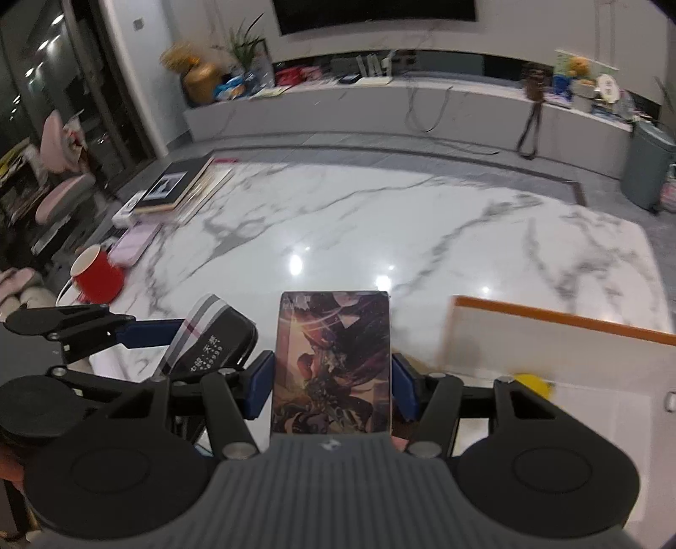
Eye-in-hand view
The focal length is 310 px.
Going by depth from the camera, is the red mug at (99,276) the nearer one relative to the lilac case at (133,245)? Yes
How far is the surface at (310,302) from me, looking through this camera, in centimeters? Approximately 15.0 cm
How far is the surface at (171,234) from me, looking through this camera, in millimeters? Approximately 617 mm
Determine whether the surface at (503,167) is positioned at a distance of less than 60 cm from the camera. No
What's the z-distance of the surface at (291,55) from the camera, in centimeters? Approximately 175.0 cm
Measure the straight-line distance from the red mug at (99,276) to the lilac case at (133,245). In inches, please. Approximately 5.7 in
